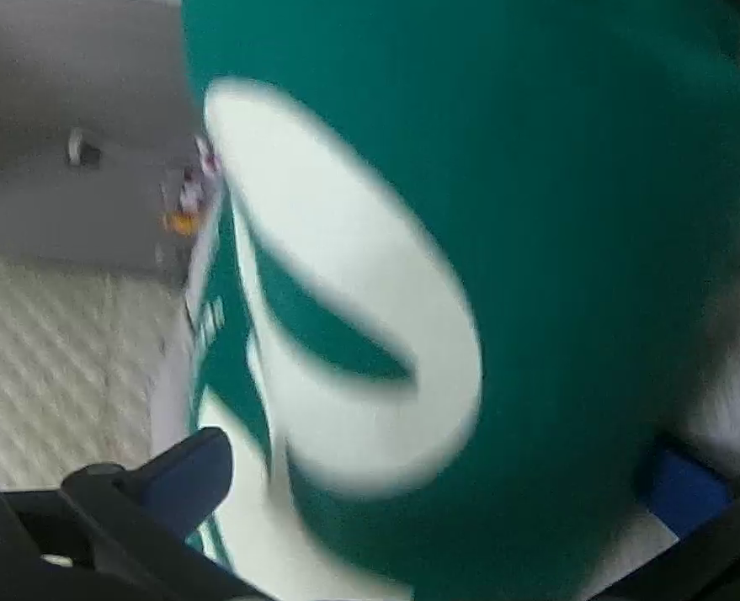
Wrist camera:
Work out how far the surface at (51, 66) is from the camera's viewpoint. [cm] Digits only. 125
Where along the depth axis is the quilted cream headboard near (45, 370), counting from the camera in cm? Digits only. 109
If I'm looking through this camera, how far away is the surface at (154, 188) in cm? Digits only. 146
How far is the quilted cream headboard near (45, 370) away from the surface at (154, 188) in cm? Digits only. 56
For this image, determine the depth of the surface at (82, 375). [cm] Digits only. 111
